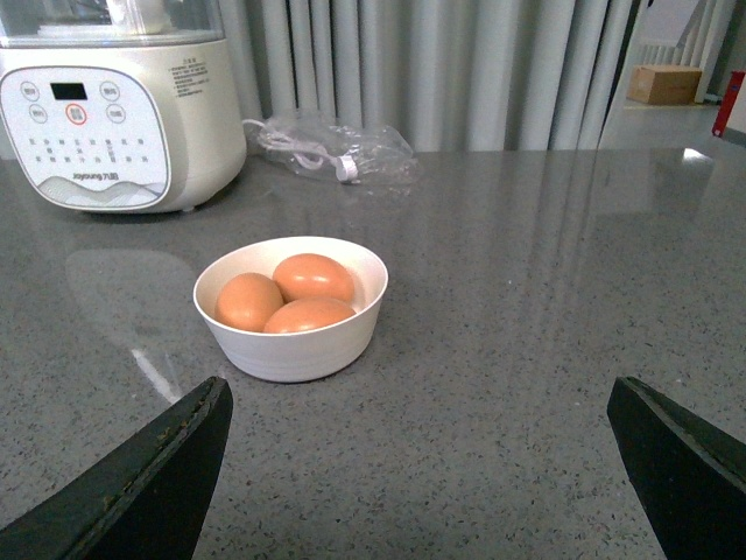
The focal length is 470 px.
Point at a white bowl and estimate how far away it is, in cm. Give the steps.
Location: (294, 356)
Endpoints: (198, 309), (378, 309)
Apparent span = 378 - 198 = 180 px
Real span ≈ 10.5 cm
Depth = focal length * real span / apparent span = 470 * 10.5 / 180 = 27.4 cm
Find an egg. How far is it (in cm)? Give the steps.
Location: (307, 314)
Endpoints: (267, 322), (348, 305)
Apparent span = sqrt((348 - 267)^2 + (322 - 305)^2) = 83 px
Real span ≈ 4.8 cm
Depth = focal length * real span / apparent span = 470 * 4.8 / 83 = 27.2 cm
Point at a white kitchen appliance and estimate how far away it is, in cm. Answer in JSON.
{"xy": [120, 102], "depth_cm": 41.0}
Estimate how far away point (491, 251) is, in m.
0.423
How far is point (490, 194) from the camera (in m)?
0.553
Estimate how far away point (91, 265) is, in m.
0.410
